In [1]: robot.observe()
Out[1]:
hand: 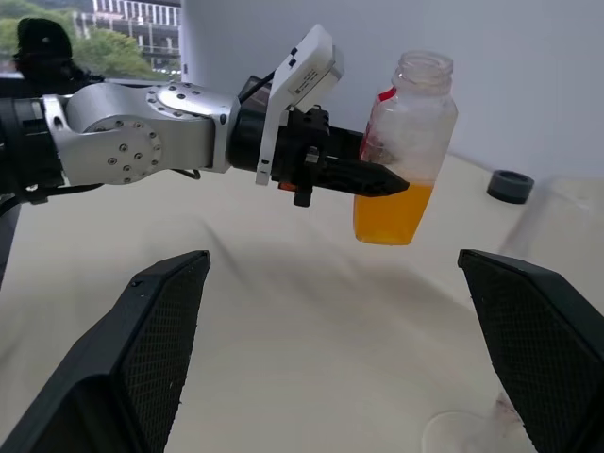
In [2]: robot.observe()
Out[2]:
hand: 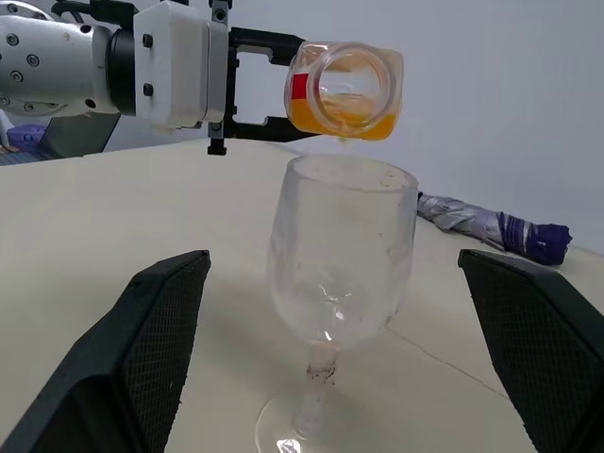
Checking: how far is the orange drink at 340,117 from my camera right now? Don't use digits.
eighteen centimetres
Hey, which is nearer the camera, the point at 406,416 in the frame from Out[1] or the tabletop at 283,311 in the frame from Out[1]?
the point at 406,416 in the frame from Out[1]
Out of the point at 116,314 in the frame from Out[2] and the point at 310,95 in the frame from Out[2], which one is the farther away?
the point at 310,95 in the frame from Out[2]
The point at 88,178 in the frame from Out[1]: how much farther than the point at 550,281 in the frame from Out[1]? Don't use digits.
eighteen centimetres
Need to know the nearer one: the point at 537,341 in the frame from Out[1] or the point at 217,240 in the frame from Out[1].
the point at 537,341 in the frame from Out[1]
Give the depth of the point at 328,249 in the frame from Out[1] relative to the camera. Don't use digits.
forty-one centimetres
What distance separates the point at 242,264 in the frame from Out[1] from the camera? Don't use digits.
thirty-seven centimetres
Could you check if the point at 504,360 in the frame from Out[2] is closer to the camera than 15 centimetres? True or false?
true
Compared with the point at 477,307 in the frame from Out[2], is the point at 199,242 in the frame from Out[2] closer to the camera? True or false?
false
